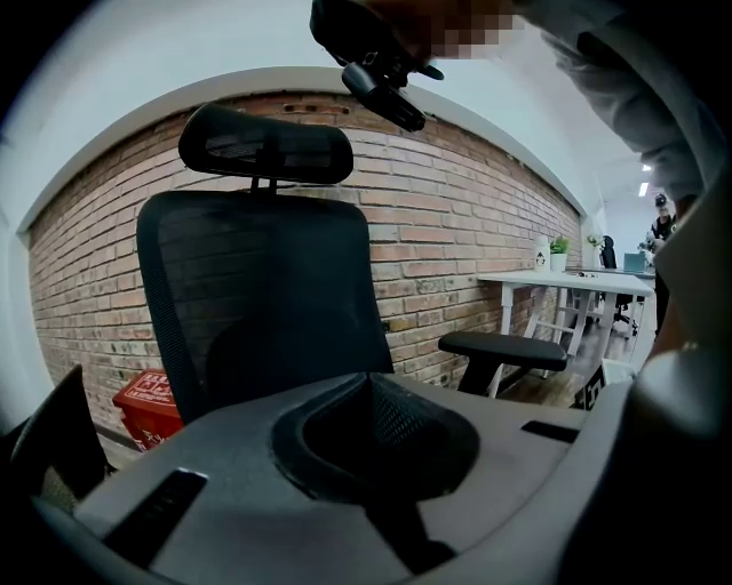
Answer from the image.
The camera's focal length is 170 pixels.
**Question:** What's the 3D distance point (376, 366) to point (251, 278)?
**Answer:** The distance is about 36.2 cm.

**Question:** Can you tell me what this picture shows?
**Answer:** A wide-angle view of an office with a black mesh chair with a headrest in front of a brick wall, a white table with plants to the right, and a person's arm holding a black device at the top.

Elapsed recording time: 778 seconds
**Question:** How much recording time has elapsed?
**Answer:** 778 seconds

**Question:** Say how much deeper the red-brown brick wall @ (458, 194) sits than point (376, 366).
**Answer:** About 24.2 cm further away.

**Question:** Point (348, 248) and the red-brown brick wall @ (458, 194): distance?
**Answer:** Just about 60.0 cm.

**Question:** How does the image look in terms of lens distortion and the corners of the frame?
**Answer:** Fisheye distortion with dark corners

